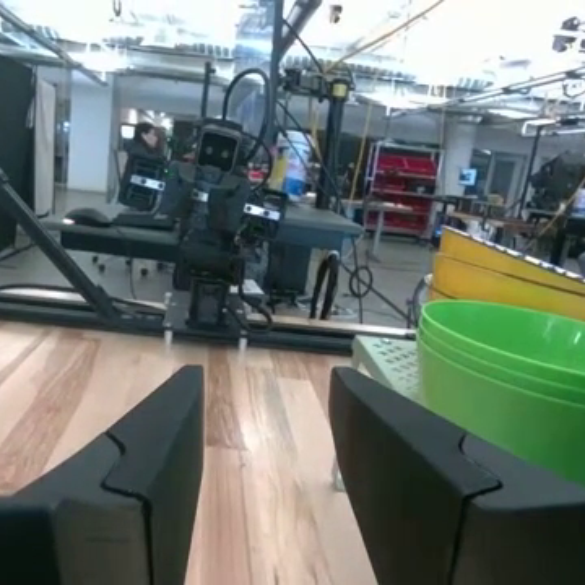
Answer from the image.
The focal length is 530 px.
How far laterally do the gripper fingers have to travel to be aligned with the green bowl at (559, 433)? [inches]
right 5.1
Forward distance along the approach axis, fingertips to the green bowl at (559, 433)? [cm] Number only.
8.7
